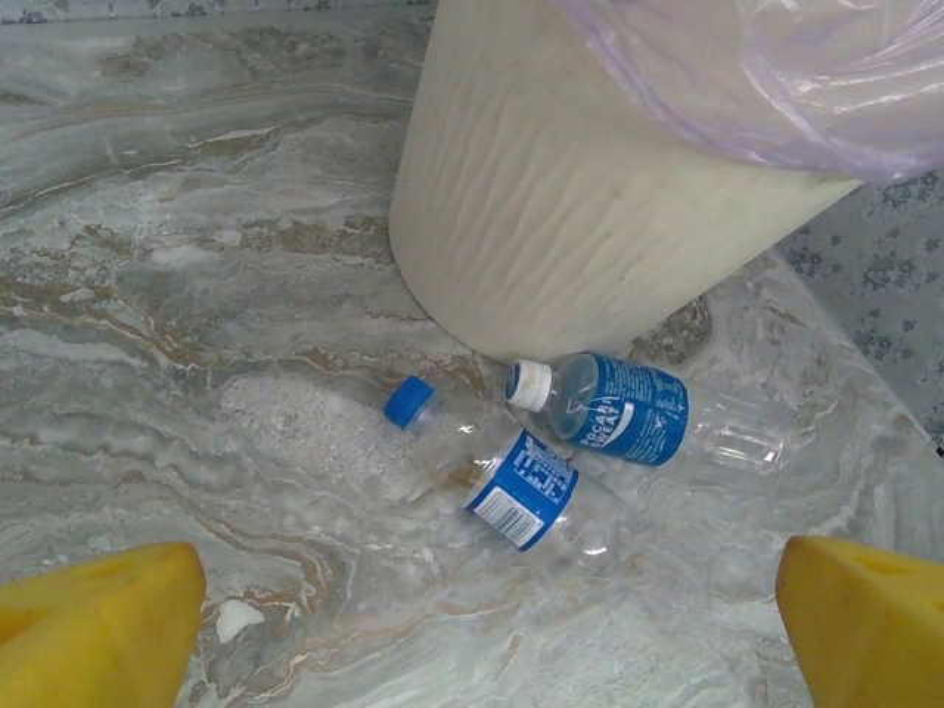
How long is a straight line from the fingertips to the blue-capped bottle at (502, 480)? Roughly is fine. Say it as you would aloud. twenty-two centimetres
